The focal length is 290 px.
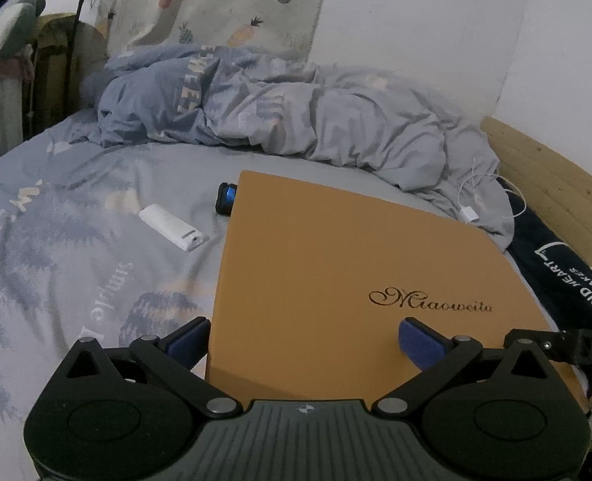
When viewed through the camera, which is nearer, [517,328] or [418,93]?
[517,328]

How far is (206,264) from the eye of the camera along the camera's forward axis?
1.200ft

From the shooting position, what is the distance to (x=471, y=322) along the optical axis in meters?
0.16

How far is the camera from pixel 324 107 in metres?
0.82

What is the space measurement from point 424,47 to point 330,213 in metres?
1.34

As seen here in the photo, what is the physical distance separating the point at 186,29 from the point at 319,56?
2.014ft

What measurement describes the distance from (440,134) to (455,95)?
53.5 centimetres

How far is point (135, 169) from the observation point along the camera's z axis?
53.0 cm

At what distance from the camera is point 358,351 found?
129 mm

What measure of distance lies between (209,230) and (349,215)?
271 millimetres

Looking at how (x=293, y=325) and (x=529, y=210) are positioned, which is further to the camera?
(x=529, y=210)

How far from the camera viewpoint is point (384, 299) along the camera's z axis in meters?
0.16

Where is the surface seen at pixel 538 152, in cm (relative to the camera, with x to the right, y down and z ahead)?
(103.6, -39.6, 86.9)

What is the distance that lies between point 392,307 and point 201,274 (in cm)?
26.1

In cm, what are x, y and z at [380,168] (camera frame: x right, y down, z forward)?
(25.9, -22.7, 85.4)

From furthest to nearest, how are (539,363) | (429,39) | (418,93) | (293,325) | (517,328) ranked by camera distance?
(429,39) → (418,93) → (517,328) → (293,325) → (539,363)

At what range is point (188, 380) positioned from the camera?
0.07m

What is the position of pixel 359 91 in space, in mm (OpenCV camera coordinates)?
(215, -523, 895)

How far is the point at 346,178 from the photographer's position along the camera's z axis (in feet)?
2.54

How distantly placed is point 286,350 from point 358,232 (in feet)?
0.36

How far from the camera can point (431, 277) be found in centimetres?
18.6

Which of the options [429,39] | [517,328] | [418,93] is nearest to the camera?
[517,328]

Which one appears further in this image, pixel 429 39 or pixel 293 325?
pixel 429 39
